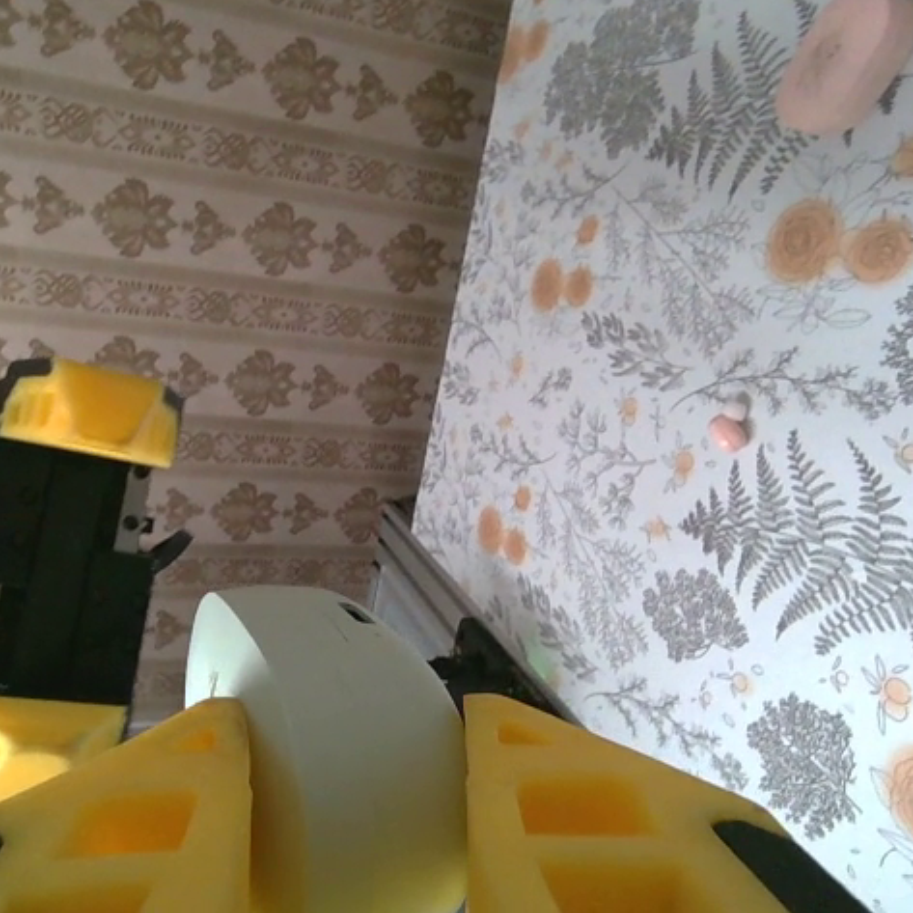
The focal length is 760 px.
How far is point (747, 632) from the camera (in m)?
0.385
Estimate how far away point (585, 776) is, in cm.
7.1
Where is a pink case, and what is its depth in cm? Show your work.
Position in the image: (848, 56)
Opposite edges: (805, 32), (889, 86)
Span in the image = √((889 − 805)² + (86 − 32)²) = 100 px
Physical span ≈ 4.5 cm
Distance from the camera = focal length × physical span ÷ span in the image = 760 × 4.5 ÷ 100 = 34.2 cm
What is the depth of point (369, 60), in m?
0.687
